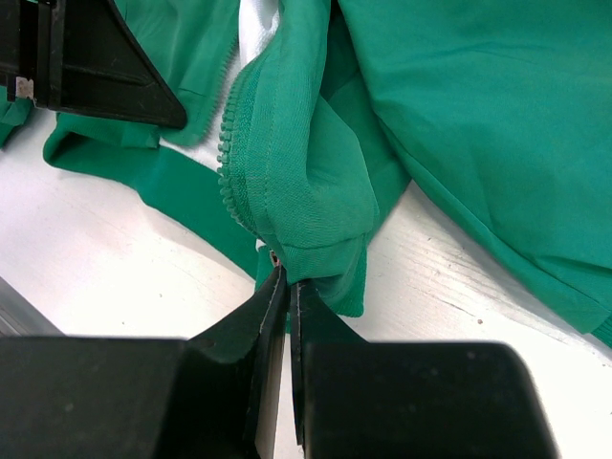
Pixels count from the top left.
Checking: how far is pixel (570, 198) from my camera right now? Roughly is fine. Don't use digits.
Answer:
Seventeen centimetres
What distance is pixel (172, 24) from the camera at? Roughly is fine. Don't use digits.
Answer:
Twenty-eight centimetres
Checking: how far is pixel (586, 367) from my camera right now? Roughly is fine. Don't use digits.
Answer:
Eighteen centimetres
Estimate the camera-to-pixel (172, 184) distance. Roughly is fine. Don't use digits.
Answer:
Twenty-eight centimetres
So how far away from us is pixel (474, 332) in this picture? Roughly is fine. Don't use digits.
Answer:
Twenty centimetres
